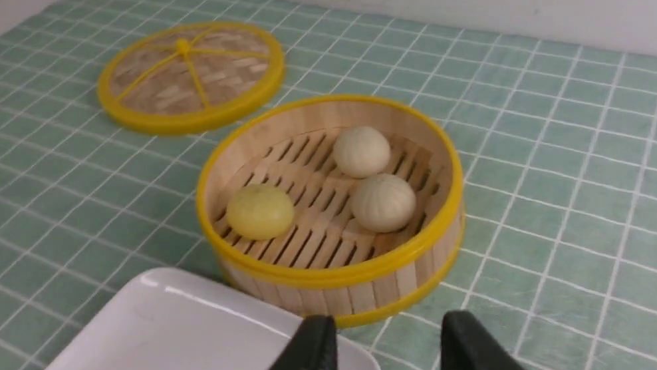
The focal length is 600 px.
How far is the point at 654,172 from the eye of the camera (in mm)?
541

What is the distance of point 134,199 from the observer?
24.23 inches

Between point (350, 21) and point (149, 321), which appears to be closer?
point (149, 321)

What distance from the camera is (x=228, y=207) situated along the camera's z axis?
1.662 feet

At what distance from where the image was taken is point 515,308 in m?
0.46

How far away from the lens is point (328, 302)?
44.8 centimetres

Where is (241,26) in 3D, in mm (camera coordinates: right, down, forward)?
(-114, -208, 809)

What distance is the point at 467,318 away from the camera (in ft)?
0.36

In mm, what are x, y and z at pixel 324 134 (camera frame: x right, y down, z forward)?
(-4, -51, 606)

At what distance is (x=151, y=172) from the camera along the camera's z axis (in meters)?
0.65

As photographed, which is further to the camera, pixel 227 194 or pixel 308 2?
pixel 308 2

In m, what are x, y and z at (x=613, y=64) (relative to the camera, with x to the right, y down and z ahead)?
(0.321, -0.135, 0.669)

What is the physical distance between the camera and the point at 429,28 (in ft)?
2.57

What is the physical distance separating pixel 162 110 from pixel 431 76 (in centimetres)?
31.0

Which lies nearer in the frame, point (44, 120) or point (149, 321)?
point (149, 321)

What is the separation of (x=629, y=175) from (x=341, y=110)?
0.907 ft

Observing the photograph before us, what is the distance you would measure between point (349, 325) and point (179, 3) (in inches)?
25.65

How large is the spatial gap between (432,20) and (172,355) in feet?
1.76

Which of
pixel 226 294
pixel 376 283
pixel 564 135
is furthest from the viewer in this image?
pixel 564 135

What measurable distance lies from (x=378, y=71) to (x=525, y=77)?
6.72 inches

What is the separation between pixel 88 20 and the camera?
93.4cm

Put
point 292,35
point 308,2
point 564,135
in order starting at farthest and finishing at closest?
point 308,2
point 292,35
point 564,135

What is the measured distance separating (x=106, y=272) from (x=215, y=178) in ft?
0.42
